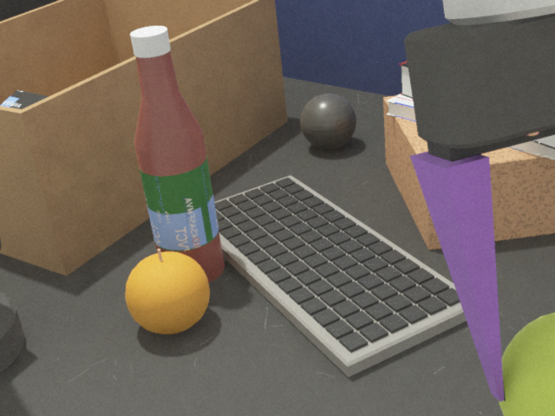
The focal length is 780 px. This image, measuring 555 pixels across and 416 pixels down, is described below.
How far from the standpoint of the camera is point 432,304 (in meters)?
0.623

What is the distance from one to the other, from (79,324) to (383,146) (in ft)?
1.413

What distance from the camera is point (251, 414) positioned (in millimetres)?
559

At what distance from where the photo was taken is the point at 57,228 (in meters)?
0.730

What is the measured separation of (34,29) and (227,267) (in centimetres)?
49.1

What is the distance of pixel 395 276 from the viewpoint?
663mm

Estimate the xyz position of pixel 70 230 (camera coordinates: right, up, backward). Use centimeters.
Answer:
(-19.9, -2.1, -74.4)

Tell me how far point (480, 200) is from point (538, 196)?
43.3 centimetres

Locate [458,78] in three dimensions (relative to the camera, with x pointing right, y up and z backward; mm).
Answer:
(65, 47, -283)

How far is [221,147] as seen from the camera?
36.29 inches

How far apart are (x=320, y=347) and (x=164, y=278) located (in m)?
0.135

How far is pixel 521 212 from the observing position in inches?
28.07

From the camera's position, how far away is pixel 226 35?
89.0cm

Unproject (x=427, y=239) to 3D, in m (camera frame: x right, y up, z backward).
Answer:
(0.138, -0.029, -0.725)

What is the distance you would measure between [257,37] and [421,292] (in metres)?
0.432

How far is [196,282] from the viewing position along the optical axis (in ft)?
2.063

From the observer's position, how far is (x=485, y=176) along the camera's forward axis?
299mm

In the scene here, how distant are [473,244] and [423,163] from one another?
0.123 feet
